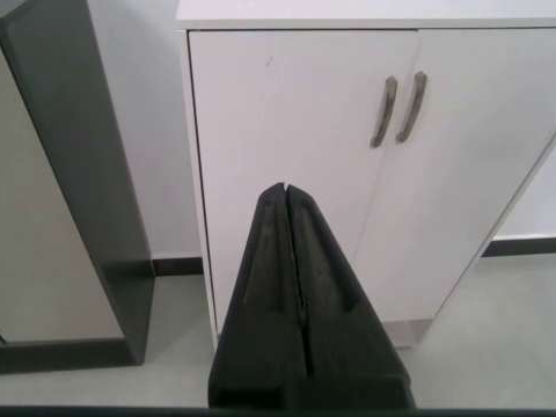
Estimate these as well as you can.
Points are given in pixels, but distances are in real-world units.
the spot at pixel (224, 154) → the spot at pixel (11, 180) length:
11 inches
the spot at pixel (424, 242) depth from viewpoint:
25 inches
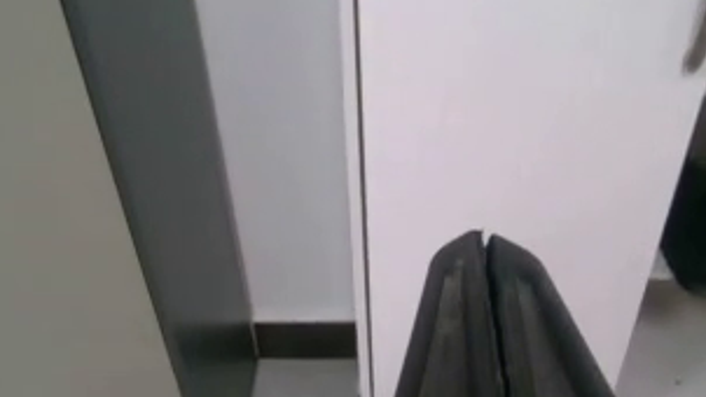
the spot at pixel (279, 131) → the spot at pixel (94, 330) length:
12 inches
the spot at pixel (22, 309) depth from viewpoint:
26 inches
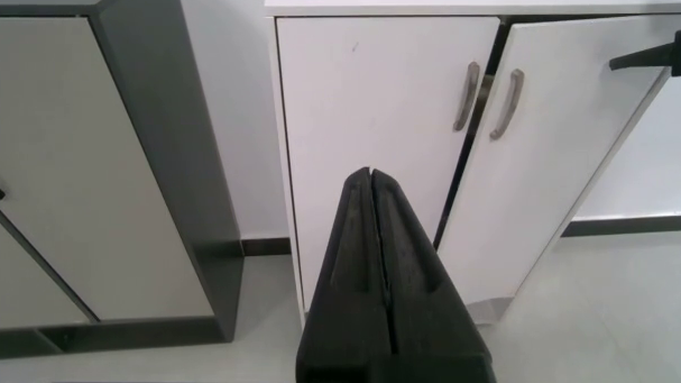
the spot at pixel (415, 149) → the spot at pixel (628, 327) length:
32 inches
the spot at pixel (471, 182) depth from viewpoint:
21 inches
